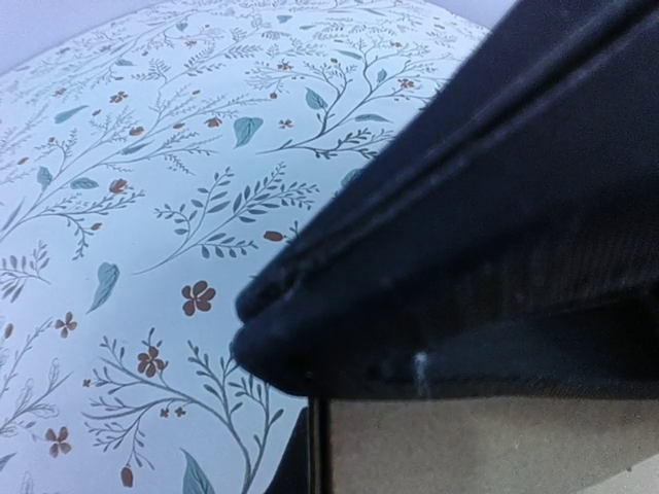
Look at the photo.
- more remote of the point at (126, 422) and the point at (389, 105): the point at (389, 105)
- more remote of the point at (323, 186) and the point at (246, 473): the point at (323, 186)
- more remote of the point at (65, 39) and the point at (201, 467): the point at (65, 39)
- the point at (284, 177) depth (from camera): 0.196 m
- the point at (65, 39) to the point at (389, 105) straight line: 0.424 m
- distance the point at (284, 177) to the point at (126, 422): 0.149 m
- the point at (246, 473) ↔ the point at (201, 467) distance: 0.017 m
